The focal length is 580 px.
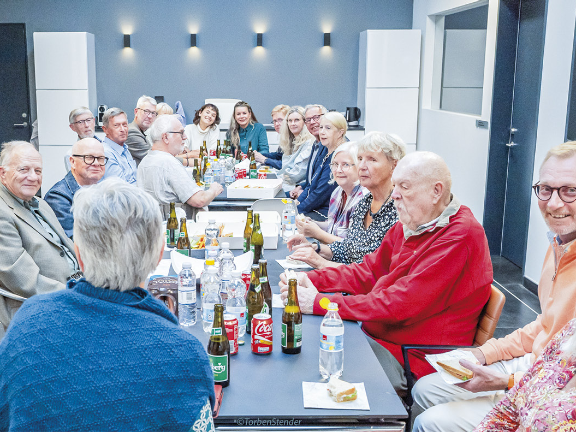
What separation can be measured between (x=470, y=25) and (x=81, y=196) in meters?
8.74

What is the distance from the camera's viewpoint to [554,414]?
144 cm

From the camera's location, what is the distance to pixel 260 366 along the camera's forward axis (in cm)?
184

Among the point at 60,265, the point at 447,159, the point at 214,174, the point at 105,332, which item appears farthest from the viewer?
the point at 447,159

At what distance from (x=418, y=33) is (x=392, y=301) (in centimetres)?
689

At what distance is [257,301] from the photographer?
2218 mm

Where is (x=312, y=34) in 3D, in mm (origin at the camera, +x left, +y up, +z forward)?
(-382, 2830, 9073)

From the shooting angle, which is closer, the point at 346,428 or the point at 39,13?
the point at 346,428

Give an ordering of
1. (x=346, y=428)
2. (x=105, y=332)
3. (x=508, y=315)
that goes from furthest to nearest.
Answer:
(x=508, y=315)
(x=346, y=428)
(x=105, y=332)

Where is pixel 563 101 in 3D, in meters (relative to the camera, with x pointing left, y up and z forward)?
(-2.07, 0.86, 4.39)

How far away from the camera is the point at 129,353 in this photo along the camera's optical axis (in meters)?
1.19

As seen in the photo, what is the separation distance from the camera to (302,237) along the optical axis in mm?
3198

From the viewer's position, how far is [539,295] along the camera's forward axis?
239 centimetres

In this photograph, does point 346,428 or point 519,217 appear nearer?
point 346,428

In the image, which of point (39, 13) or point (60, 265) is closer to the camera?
point (60, 265)

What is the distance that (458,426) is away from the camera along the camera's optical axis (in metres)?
1.99

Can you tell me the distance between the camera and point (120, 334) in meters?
1.20

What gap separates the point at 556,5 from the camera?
14.8 ft

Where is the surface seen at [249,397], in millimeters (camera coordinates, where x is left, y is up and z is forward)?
(109, -514, 1652)

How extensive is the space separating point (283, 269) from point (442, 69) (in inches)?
249

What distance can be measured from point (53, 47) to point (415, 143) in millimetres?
5363

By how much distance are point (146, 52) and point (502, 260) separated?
6132mm

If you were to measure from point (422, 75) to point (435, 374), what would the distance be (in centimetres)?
688
